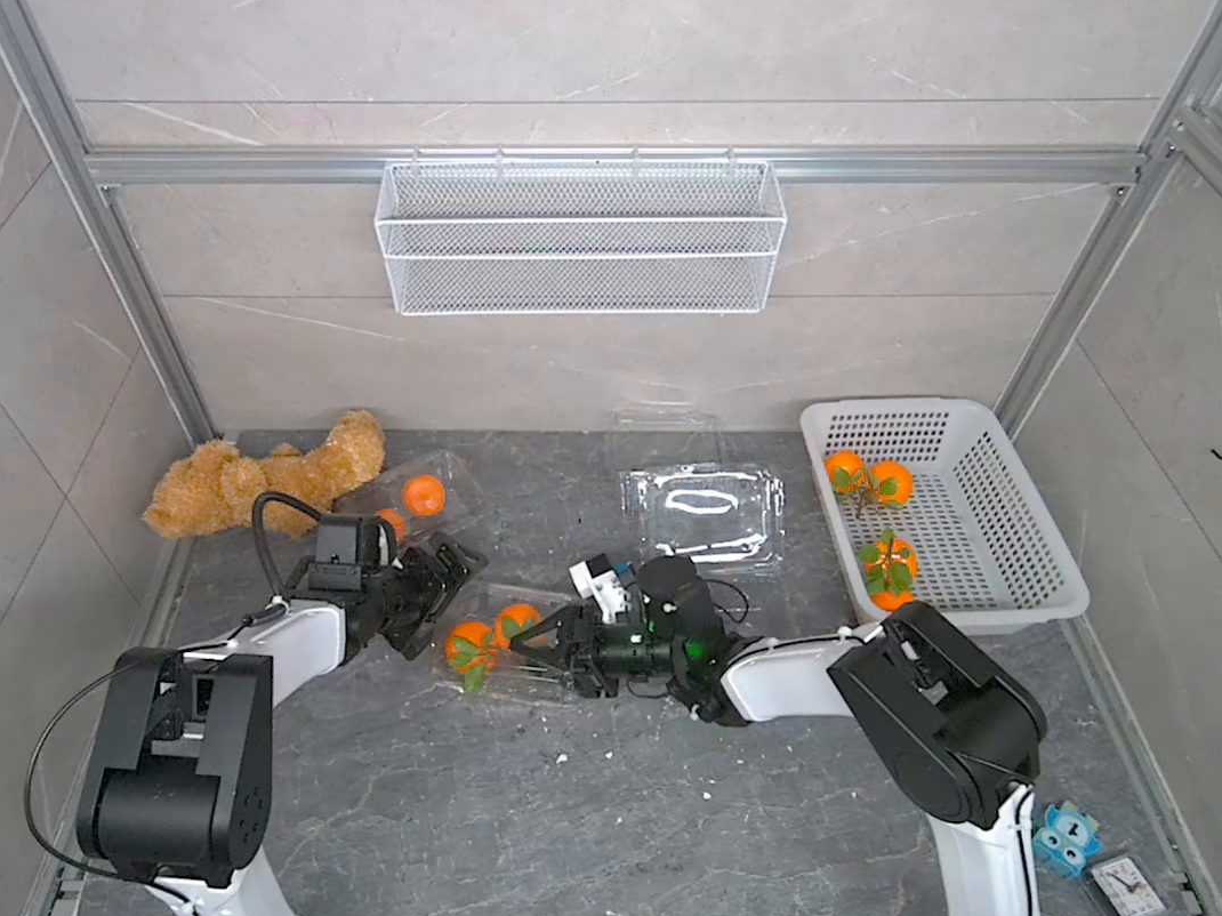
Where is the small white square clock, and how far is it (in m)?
(1125, 886), 0.813 m
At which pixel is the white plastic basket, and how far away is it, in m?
(973, 512), 1.119 m
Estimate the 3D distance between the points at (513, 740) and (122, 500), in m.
0.571
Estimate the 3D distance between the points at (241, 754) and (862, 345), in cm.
95.9
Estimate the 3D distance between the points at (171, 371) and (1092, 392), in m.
1.216
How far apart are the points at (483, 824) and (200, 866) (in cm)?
42.4
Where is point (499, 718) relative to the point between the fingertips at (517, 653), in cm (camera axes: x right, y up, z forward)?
-2.3, -8.2, 4.2
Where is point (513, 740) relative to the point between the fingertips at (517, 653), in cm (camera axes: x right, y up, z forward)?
-0.7, -10.2, 2.5
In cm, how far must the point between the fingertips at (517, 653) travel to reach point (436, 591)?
11.7
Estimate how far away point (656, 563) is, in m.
0.818
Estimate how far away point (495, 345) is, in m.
1.154
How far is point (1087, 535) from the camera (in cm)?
110.1
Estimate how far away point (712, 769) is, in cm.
91.2
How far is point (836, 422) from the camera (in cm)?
113.7
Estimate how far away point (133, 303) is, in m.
1.047
